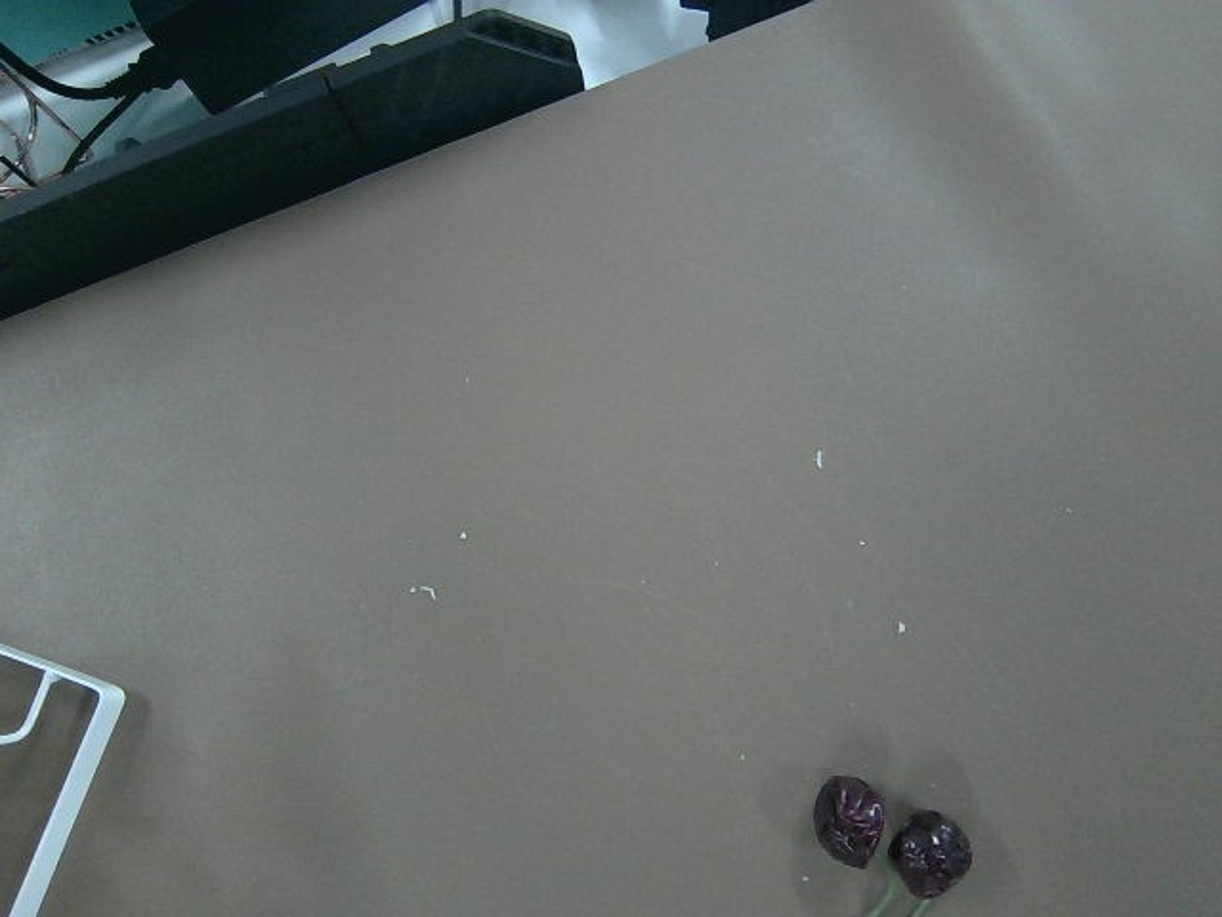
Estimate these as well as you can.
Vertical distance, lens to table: 0.35m
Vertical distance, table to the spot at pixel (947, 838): 0.02m
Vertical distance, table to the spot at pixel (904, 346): 0.00m
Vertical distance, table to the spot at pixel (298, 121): 0.04m
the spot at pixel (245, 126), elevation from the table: 0.05m
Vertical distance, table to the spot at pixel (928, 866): 0.02m
